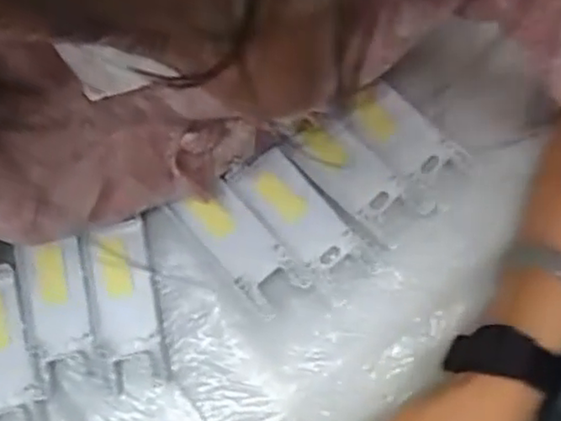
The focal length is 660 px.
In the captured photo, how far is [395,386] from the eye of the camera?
39.6 centimetres

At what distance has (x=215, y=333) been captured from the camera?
394mm

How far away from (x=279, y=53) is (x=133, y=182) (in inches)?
4.22

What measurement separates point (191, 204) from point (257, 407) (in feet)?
0.418

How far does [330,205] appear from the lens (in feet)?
1.341

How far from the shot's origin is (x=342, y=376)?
396 millimetres

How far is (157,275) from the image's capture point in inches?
15.73

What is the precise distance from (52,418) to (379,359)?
0.645ft

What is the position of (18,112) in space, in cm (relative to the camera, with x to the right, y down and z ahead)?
(-11.0, -4.1, 28.0)

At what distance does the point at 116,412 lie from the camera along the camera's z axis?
1.268 ft

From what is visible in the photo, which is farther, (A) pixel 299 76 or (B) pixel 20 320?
(B) pixel 20 320

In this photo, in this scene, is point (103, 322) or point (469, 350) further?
point (103, 322)

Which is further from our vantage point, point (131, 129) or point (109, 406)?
point (109, 406)

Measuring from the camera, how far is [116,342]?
0.395m

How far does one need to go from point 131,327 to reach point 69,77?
16.3 cm

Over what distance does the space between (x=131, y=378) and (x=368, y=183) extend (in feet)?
0.611

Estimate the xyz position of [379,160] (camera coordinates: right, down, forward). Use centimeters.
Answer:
(6.3, -3.2, 41.8)

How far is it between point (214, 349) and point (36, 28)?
206 millimetres

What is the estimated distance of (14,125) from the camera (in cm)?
28.1

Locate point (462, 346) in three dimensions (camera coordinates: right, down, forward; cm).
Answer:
(9.3, 7.0, 33.7)

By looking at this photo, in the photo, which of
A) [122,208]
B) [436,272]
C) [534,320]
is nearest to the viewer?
[534,320]

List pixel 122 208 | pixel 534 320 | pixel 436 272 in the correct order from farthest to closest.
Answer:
pixel 436 272
pixel 122 208
pixel 534 320

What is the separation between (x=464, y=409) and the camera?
0.994ft
